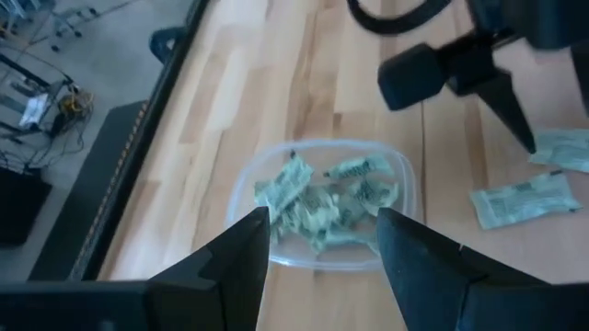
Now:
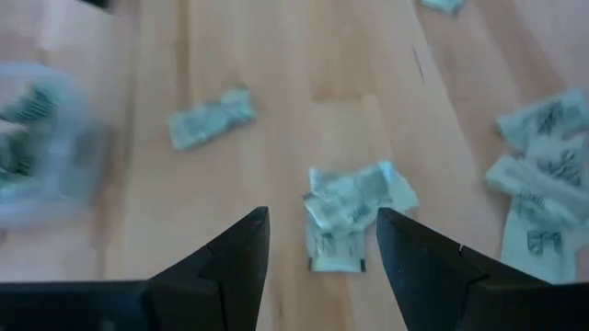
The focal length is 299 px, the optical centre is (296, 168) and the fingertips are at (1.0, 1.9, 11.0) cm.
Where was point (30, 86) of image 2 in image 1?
[364, 159]
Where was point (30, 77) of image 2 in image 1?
[366, 152]
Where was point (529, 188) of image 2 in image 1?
out of view
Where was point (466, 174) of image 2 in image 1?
out of view
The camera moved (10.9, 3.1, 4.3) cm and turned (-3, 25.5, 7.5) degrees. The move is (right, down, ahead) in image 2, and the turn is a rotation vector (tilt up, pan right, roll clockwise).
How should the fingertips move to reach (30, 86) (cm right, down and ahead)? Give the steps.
Same point in image 1: (364, 159)
Lens distortion: small
Corrected for the turn = (364, 159) rotated by (3, -25.5, -7.5) degrees = (226, 143)
Shift in x = 226 − 30 = 196 px
Pixels from centre = 226 − 296 = -70 px
Depth = (focal length × move right − pixels from centre × move ahead) / shift = (299 × 10.9 − (-70) × 4.3) / 196 = (3259.1 − (-301)) / 196 = 3560.1 / 196 = 18.2 cm
Right of the camera ≈ -16.4 cm
Down from the camera ≈ -5.0 cm
Offset = (right, down, depth) − fingertips = (-16.4, -5.0, 18.2) − (1.0, 1.9, 11.0) = (-17.4, -6.9, 7.2) cm
Would closing now pinch that exact spot? no
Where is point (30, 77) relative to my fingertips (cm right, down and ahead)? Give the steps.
Same point in image 1: (366, 152)
Lens distortion: small
Corrected for the turn = (366, 152) rotated by (3, -25.5, -7.5) degrees = (227, 136)
Shift in x = 227 − 30 = 197 px
Pixels from centre = 227 − 296 = -69 px
Depth = (focal length × move right − pixels from centre × move ahead) / shift = (299 × 10.9 − (-69) × 4.3) / 197 = (3259.1 − (-296.7)) / 197 = 3555.8 / 197 = 18.0 cm
Right of the camera ≈ -16.2 cm
Down from the camera ≈ -5.6 cm
Offset = (right, down, depth) − fingertips = (-16.2, -5.6, 18.0) − (1.0, 1.9, 11.0) = (-17.2, -7.5, 7.0) cm
Would closing now pinch that exact spot? no
